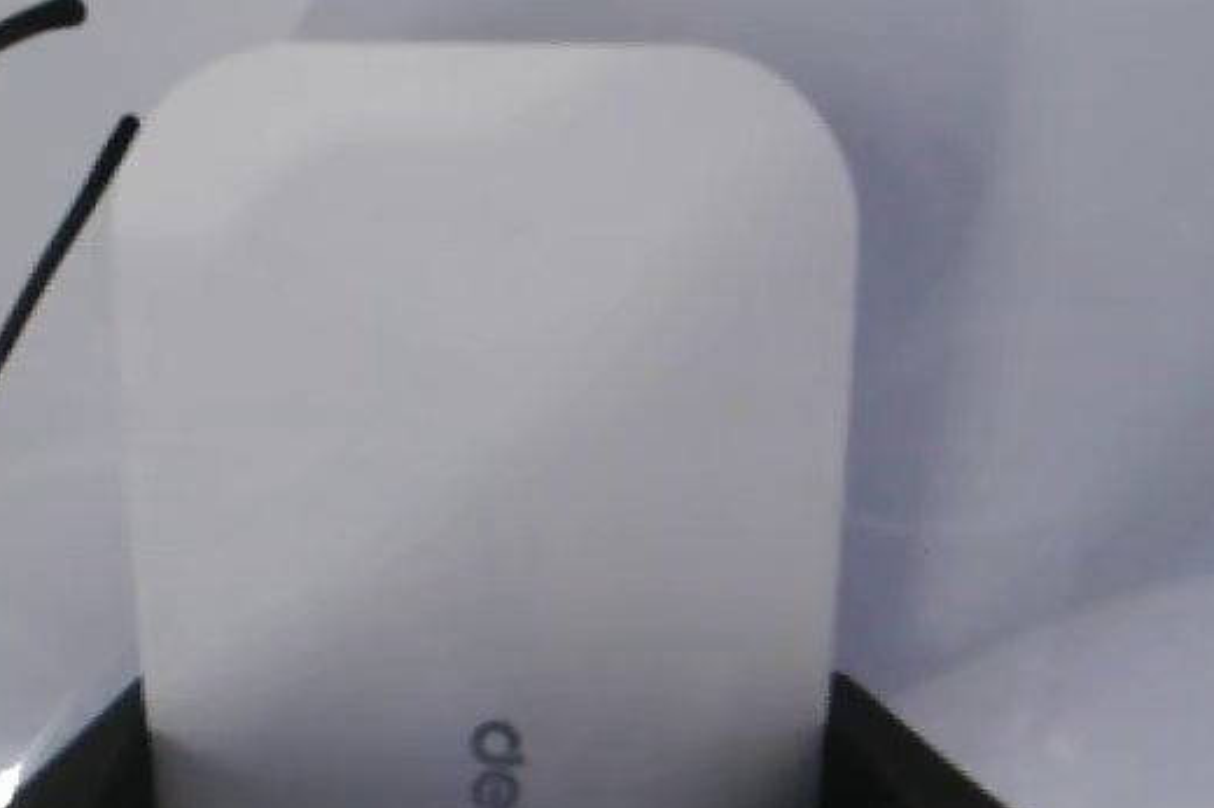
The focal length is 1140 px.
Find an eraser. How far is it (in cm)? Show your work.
Position in the image: (482, 402)
Edges: (136, 572), (836, 572)
Span in the image = 836 - 136 = 700 px
Actual span ≈ 6.0 cm
Distance from the camera = focal length * actual span / span in the image = 1140 * 6.0 / 700 = 9.8 cm
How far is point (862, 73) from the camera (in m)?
0.124
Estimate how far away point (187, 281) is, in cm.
9.3
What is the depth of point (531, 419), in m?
0.095
